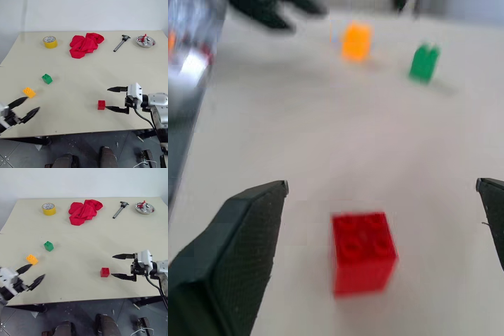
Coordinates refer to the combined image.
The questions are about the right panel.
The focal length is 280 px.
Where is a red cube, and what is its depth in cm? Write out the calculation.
Pixel: (362, 250)
Edge pixels: (363, 212), (366, 292)
Size in pixels = √((366 - 363)² + (292 - 212)²) = 80 px
Physical size ≈ 4.4 cm
Distance from the camera = focal length · physical size / size in pixels = 280 · 4.4 / 80 = 15.4 cm
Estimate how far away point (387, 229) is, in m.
0.151
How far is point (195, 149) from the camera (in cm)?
22.5
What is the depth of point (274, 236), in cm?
9.0
